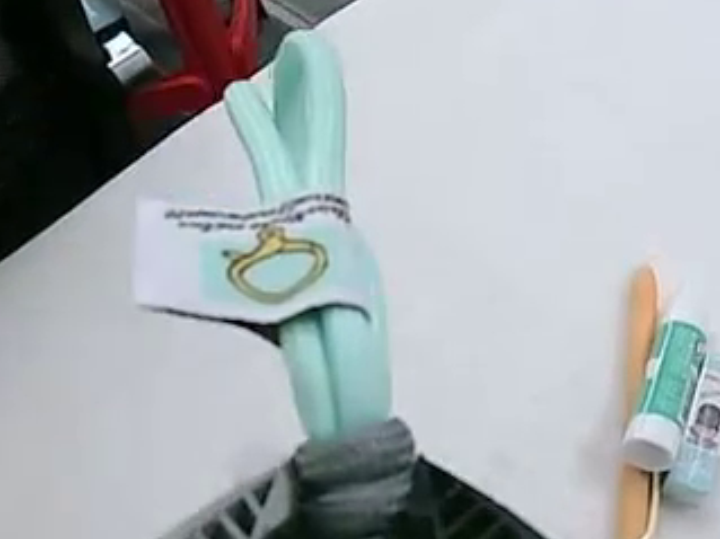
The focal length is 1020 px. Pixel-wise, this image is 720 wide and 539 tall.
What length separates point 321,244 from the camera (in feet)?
0.456

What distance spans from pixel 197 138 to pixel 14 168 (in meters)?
0.227

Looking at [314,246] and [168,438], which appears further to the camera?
[168,438]

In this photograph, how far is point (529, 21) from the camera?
0.549 meters

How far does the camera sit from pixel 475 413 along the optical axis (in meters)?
0.419

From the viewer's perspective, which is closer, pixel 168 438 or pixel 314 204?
pixel 314 204

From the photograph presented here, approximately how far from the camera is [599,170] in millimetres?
484

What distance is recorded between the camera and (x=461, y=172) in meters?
0.496

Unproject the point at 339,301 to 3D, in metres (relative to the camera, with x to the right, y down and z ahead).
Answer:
(-0.003, 0.004, 0.135)

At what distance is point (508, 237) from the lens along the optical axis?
0.469 meters

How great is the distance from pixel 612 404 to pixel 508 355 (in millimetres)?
48

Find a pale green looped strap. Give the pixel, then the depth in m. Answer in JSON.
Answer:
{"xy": [308, 186], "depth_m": 0.146}

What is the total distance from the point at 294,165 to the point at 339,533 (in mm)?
54

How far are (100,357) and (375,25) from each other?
0.237 m

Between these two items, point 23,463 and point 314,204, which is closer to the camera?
point 314,204

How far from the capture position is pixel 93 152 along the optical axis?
757 mm

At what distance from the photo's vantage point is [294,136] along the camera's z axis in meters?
0.153

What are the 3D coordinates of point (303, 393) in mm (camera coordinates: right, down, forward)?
(-8, 17, 135)
